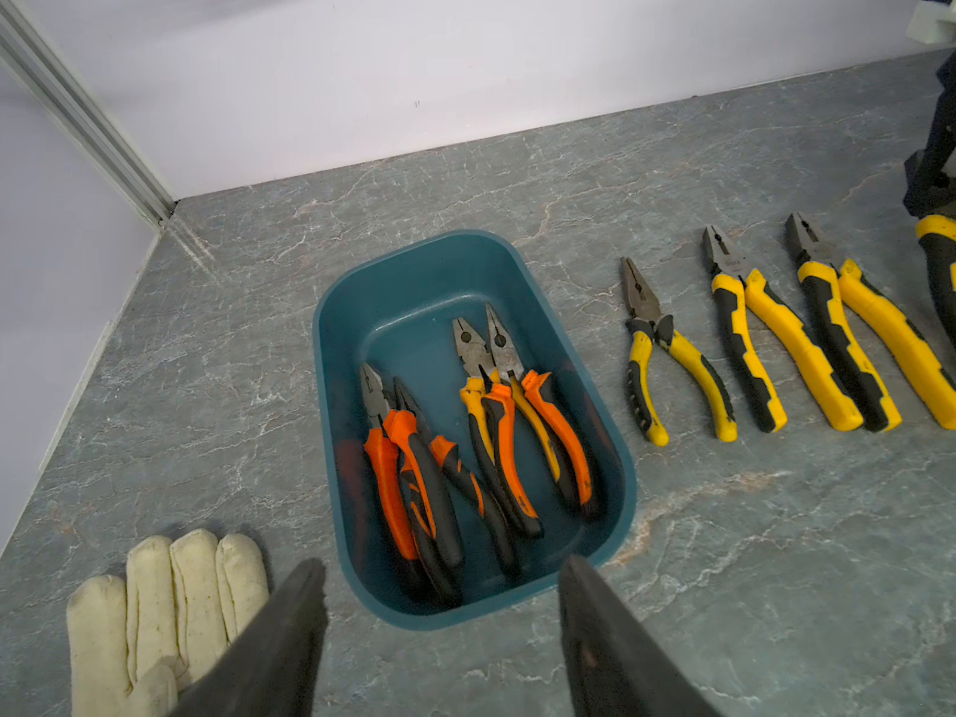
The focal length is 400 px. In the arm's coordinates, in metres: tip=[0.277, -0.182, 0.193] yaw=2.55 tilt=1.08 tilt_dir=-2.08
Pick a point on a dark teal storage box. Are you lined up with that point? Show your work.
Dark teal storage box: pixel (412, 267)
Where the gripper would land, going straight down: (483, 622)
Gap right in the picture ≈ -0.037 m
Gap up in the picture ≈ 0.236 m
Picture right, in the arm's axes = (cos(yaw), sin(yaw)) = (cos(2.55), sin(2.55)) = (-0.830, 0.558)
Picture up, in the arm's axes = (-sin(yaw), cos(yaw)) = (-0.558, -0.830)
Move = gap right · picture right + gap up · picture up = -0.037 · (-0.830, 0.558) + 0.236 · (-0.558, -0.830) = (-0.101, -0.217) m
Target = tip + move = (0.277, -0.182) + (-0.101, -0.217) = (0.176, -0.399) m
Distance to move = √((-0.101)² + (-0.217)²) = 0.239 m
Lined up (within 0.02 m)? 0.239 ≥ 0.02, so no
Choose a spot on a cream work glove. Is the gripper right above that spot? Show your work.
Cream work glove: pixel (164, 595)
Where the gripper would land, going straight down: (483, 622)
Gap right in the picture ≈ -0.216 m
Gap up in the picture ≈ 0.018 m
Picture right, in the arm's axes = (cos(yaw), sin(yaw)) = (cos(2.55), sin(2.55)) = (-0.830, 0.558)
Picture up, in the arm's axes = (-sin(yaw), cos(yaw)) = (-0.558, -0.830)
Move = gap right · picture right + gap up · picture up = -0.216 · (-0.830, 0.558) + 0.018 · (-0.558, -0.830) = (0.169, -0.135) m
Target = tip + move = (0.277, -0.182) + (0.169, -0.135) = (0.446, -0.317) m
Distance to move = √(0.169² + (-0.135)²) = 0.216 m
Lined up (within 0.02 m)? 0.216 ≥ 0.02, so no
